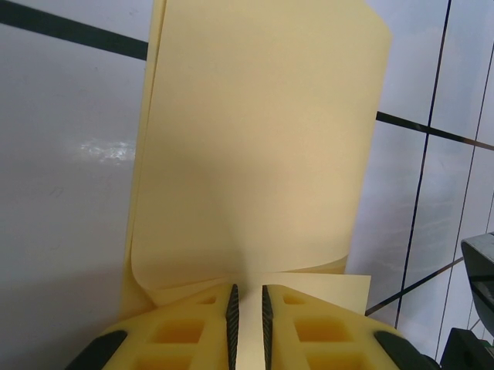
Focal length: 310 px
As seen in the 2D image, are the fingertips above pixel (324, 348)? yes
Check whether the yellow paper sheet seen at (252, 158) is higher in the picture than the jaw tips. yes
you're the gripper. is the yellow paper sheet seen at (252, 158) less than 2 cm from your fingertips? no
